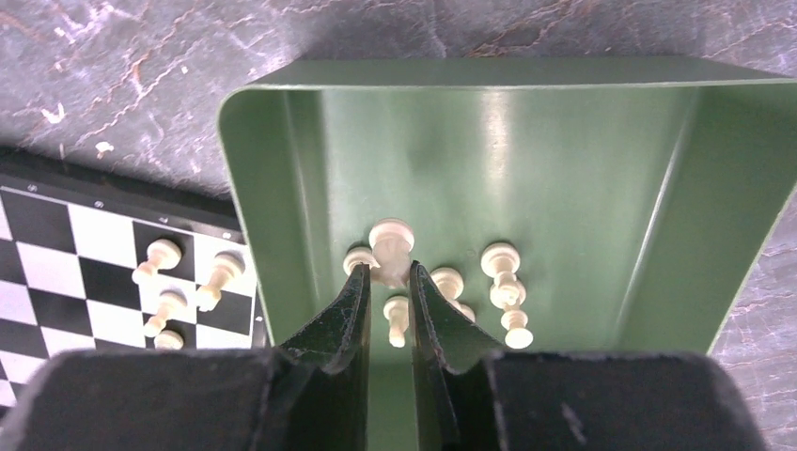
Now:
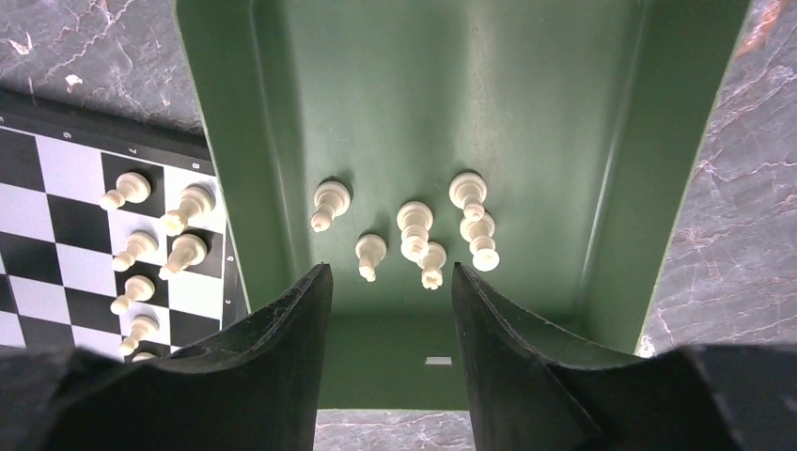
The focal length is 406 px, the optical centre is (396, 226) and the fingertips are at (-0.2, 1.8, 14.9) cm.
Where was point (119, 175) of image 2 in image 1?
[151, 242]
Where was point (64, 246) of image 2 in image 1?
[94, 303]
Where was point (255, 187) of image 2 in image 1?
[286, 256]
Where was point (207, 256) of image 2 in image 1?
[236, 315]
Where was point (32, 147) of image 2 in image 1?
[64, 214]
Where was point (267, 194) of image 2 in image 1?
[297, 263]
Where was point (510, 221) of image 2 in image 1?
[541, 287]
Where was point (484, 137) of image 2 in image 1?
[518, 210]
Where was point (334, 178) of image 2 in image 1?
[363, 244]
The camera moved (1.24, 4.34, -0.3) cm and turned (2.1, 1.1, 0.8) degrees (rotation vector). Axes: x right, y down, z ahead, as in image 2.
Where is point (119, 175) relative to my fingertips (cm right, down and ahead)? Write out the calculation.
In image 1: (151, 242)
Lens distortion: small
With the camera's turn undone = (151, 242) rotated by (-2.1, -1.1, -0.8) degrees = (140, 261)
Disparity in y = 261 - 175 = 86 px
Pixels from centre = 261 - 226 = 35 px
Depth = (focal length * move down - pixels from centre * move ahead) / disparity = (406 * 4.34 - 35 * (-0.3)) / 86 = (1762.04 - (-10.5)) / 86 = 1772.54 / 86 = 20.6 cm
Right of the camera = (x - centre x) * depth / focal length = (119 - 396) * 20.6 / 406 = -14.1 cm
Down from the camera = (y - centre y) * depth / focal length = (175 - 226) * 20.6 / 406 = -2.6 cm
Offset = (right, down, depth) - fingertips = (-14.1, -2.6, 20.6) - (-0.2, 1.8, 14.9) = (-13.9, -4.4, 5.7) cm
Is that point where the fingertips would close? no
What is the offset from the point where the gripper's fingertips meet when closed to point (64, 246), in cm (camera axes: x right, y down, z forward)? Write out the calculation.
In image 1: (94, 303)
Lens distortion: small
With the camera's turn undone = (94, 303) rotated by (-2.1, -1.1, -0.8) degrees = (80, 324)
Disparity in y = 324 - 246 = 78 px
Pixels from centre = 324 - 226 = 98 px
Depth = (focal length * move down - pixels from centre * move ahead) / disparity = (406 * 4.34 - 98 * (-0.3)) / 78 = (1762.04 - (-29.4)) / 78 = 1791.44 / 78 = 23.0 cm
Right of the camera ~ -19.1 cm
Down from the camera ~ 1.2 cm
Offset = (right, down, depth) - fingertips = (-19.1, 1.2, 23.0) - (-0.2, 1.8, 14.9) = (-18.9, -0.6, 8.1) cm
Is that point where the fingertips would close? no
